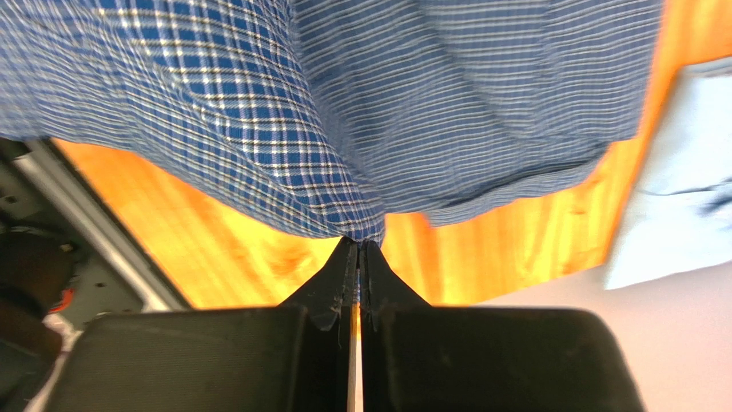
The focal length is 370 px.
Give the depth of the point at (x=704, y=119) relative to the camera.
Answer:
13 in
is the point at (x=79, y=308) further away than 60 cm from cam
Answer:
no
